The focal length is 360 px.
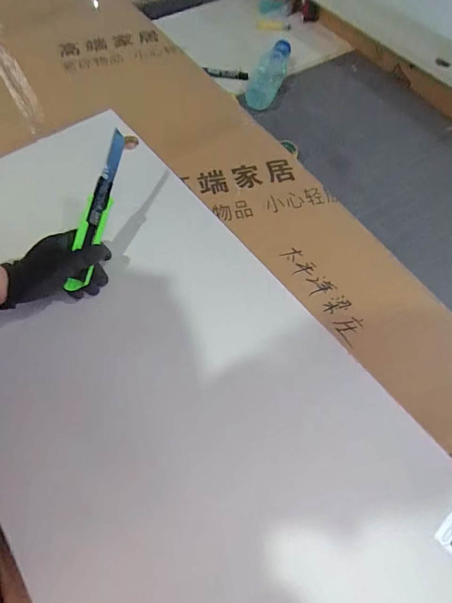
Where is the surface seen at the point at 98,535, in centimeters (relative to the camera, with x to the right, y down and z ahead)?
(-14.0, 25.7, 39.3)

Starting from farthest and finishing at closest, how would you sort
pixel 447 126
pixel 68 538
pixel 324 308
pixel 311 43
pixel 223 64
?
pixel 223 64 → pixel 311 43 → pixel 447 126 → pixel 324 308 → pixel 68 538

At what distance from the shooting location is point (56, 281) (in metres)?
0.45

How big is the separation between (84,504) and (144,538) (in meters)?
0.08

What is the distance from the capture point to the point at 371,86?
0.77 m

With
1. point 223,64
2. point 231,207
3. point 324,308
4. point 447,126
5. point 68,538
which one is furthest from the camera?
point 223,64

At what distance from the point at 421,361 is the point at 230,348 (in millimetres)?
239

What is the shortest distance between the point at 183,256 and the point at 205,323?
0.341 feet

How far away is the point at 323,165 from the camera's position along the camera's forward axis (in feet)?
2.21

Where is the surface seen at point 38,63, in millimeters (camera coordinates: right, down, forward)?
(-450, -570, 860)

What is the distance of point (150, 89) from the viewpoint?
86.1 centimetres

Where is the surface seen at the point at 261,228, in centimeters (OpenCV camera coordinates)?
(5.4, -11.2, 54.6)

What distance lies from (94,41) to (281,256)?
0.69 metres

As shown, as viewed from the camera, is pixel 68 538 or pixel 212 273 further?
pixel 212 273

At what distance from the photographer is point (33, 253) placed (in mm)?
433

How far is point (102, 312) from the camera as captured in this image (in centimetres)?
47.8

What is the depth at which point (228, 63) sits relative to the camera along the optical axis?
0.90 metres

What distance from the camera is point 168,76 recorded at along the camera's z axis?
799mm

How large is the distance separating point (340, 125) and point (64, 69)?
0.62 m

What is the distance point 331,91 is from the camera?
737 mm

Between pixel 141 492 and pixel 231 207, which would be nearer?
pixel 141 492

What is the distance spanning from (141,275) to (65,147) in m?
0.29

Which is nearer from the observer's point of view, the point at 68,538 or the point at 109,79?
the point at 68,538
